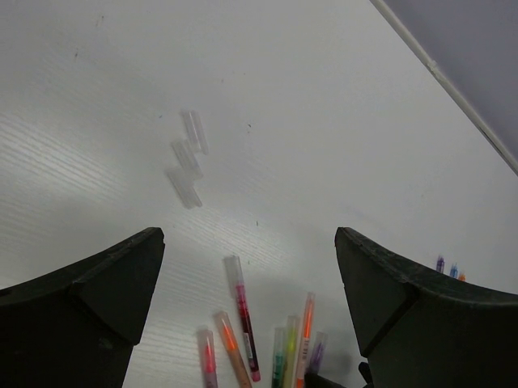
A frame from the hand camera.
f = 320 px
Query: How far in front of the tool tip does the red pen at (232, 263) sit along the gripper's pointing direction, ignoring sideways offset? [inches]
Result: Estimated 3.0 inches.
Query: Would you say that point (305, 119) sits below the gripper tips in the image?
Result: No.
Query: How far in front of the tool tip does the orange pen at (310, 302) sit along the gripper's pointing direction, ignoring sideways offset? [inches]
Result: Estimated 2.4 inches.
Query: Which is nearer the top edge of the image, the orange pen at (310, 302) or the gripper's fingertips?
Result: The gripper's fingertips are nearer the top of the image than the orange pen at (310, 302).
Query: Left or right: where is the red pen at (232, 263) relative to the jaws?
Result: It's left for the red pen at (232, 263).
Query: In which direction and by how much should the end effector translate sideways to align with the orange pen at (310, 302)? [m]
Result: About 0.066 metres to the right, I think.
